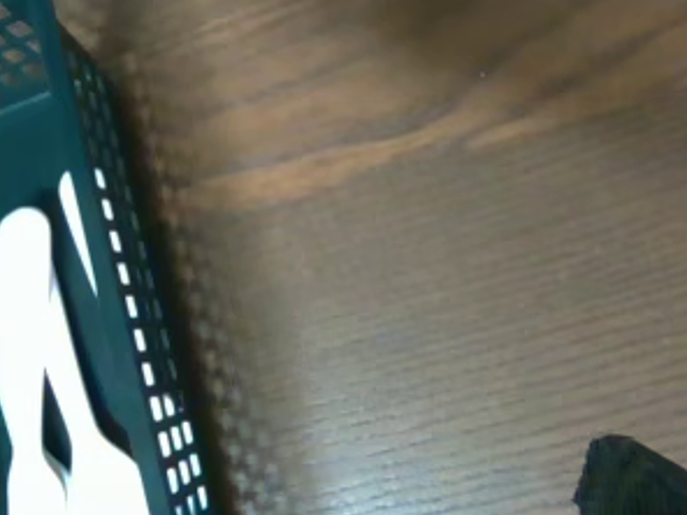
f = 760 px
does the camera sit more than 10 cm from the spot at <80, 117>
(Y/N)
=> Y
What's the z-distance of the spot at <463, 254> from the camera (centimetres)?
=> The camera is 29.9 cm from the spot at <463, 254>.
How far off is the spot at <84, 416> from whoever took this picture (centimetres)?
=> 29.8 cm.
Distance of the spot at <284, 175> from the lens (centimetres)?
=> Roughly 31.0 cm from the viewpoint.
